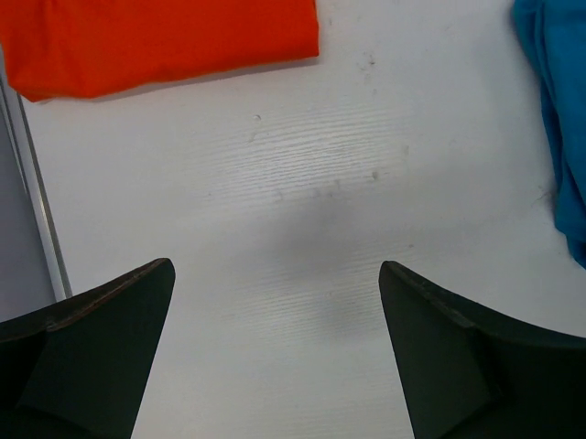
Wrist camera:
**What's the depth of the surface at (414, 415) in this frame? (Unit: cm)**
10.9 centimeters

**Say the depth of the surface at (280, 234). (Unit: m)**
0.292 meters

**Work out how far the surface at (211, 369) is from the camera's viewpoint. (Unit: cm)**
31.0 centimeters

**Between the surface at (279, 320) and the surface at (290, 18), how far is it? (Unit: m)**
0.230 meters

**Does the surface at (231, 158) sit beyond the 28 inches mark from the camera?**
Nope

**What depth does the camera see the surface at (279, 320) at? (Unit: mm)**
300 millimeters

